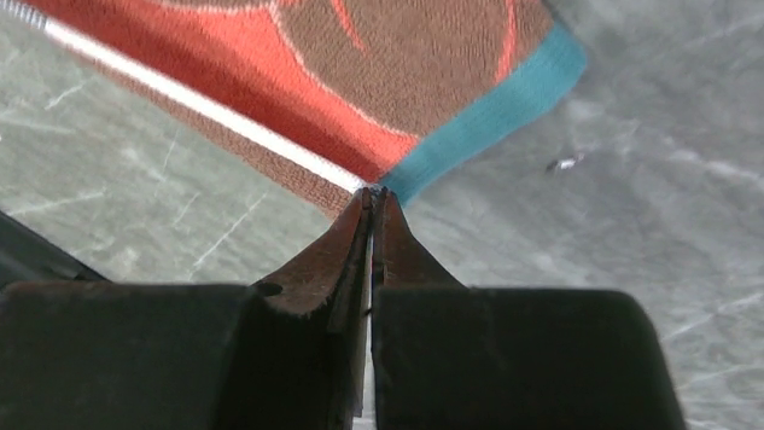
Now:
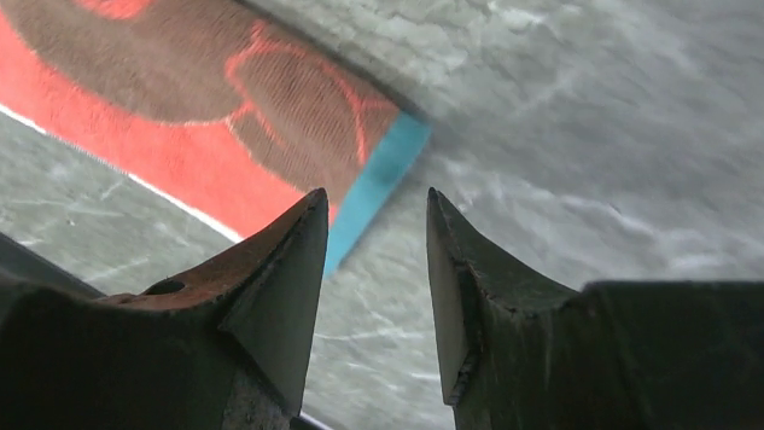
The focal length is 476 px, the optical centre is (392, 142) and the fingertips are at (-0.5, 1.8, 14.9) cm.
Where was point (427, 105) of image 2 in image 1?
[574, 16]
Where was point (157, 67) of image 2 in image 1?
out of view
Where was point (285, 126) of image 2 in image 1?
[388, 11]
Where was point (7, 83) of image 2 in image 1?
out of view
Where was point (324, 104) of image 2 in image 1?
out of view
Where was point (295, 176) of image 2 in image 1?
[365, 93]
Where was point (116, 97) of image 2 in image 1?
out of view
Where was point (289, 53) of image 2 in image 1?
out of view
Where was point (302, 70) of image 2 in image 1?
out of view
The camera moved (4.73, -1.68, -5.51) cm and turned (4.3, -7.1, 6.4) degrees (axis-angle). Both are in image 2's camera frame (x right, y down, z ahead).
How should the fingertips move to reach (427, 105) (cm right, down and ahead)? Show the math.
Same point in image 1: (574, 16)
Lens distortion: small
With the camera's turn undone = (574, 16) rotated by (-4.3, 7.1, -6.4) degrees = (627, 24)
Disparity in x = 627 - 427 = 200 px
Pixels from centre = 627 - 392 = 235 px
Depth = (focal length * move right - pixels from centre * move ahead) / disparity = (476 * 4.73 - 235 * (-5.51)) / 200 = (2251.48 - (-1294.85)) / 200 = 3546.33 / 200 = 17.7 cm
Right of the camera = (x - centre x) * depth / focal length = (427 - 392) * 17.7 / 476 = 1.3 cm
Down from the camera = (y - centre y) * depth / focal length = (105 - 142) * 17.7 / 476 = -1.4 cm
Offset = (right, down, depth) - fingertips = (1.3, -1.4, 17.7) - (-0.5, 1.8, 14.9) = (1.8, -3.2, 2.8) cm
Between the fingers? no
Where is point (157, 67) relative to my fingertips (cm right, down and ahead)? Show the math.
Same point in image 1: out of view, so can't triangulate
Depth: about 18.8 cm
Right of the camera = (x - centre x) * depth / focal length = (157 - 392) * 18.8 / 476 = -9.3 cm
Down from the camera = (y - centre y) * depth / focal length = (67 - 142) * 18.8 / 476 = -3.0 cm
Offset = (right, down, depth) - fingertips = (-9.3, -3.0, 18.8) - (-0.5, 1.8, 14.9) = (-8.8, -4.8, 3.9) cm
Between the fingers? no
